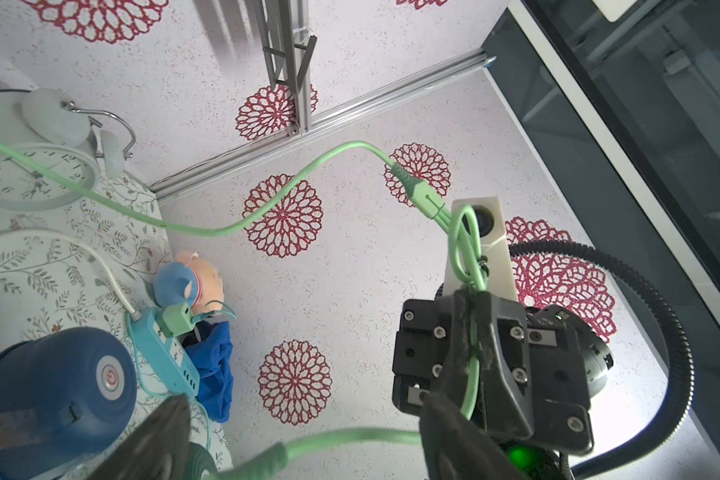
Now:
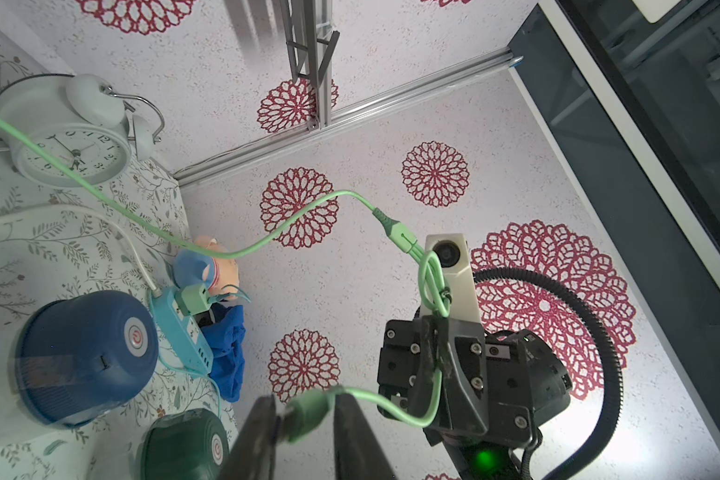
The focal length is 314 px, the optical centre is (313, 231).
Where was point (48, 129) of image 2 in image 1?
[3, 150]
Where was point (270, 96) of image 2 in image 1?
[249, 103]
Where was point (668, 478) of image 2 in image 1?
[653, 462]
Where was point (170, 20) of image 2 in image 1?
[139, 28]
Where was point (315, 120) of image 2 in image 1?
[295, 126]
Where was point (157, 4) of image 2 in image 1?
[123, 11]
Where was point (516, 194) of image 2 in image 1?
[497, 192]
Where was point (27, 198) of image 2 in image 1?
out of view
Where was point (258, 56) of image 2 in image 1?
[234, 62]
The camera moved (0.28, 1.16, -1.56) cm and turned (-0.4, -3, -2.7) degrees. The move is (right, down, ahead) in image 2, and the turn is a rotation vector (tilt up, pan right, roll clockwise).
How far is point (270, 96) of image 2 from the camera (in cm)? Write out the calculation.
Same point in image 1: (249, 103)
Lens distortion: small, but non-square pixels can throw off triangulation
Estimated depth ≈ 69.1 cm
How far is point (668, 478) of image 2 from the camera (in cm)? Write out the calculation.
Same point in image 1: (653, 462)
Lens distortion: small, but non-square pixels can throw off triangulation
Estimated depth ≈ 65.6 cm
